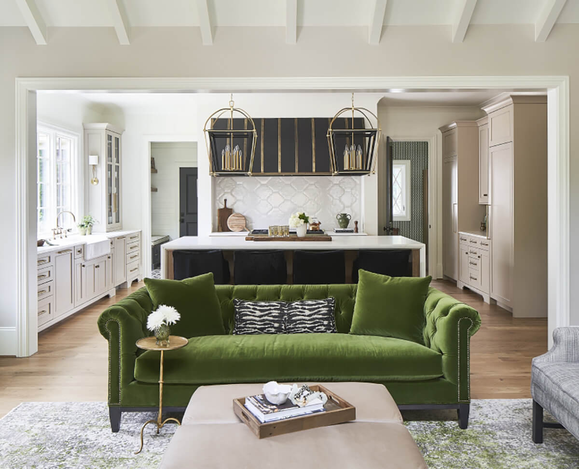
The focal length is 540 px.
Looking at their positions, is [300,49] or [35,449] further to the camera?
[300,49]

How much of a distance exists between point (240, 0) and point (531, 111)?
353 cm

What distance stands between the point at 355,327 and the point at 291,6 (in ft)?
8.06

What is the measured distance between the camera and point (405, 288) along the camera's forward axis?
348cm

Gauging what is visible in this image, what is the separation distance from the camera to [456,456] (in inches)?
107

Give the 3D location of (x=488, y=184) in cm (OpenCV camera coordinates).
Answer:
(261, -66, 711)

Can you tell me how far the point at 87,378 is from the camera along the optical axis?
4008 mm

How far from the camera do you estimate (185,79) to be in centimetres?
443

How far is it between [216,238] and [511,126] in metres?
3.49

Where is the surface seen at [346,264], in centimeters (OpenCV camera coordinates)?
(55, 29, 516)

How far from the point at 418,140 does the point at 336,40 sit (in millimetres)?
4374

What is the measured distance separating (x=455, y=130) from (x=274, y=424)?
6.63 m

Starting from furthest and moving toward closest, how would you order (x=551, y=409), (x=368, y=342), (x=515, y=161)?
(x=515, y=161) > (x=368, y=342) > (x=551, y=409)

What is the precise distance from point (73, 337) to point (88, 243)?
1406 millimetres

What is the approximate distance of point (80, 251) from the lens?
621cm

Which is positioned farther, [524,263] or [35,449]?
[524,263]

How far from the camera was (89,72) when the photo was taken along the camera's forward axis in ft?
14.6

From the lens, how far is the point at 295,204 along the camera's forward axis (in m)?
8.00

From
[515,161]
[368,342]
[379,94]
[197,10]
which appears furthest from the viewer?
[379,94]

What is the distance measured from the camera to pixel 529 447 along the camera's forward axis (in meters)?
2.82

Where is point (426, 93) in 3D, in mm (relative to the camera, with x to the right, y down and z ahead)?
(1885, -1934, 7418)

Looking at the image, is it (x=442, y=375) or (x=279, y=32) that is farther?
(x=279, y=32)

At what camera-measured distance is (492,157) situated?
6.63 meters
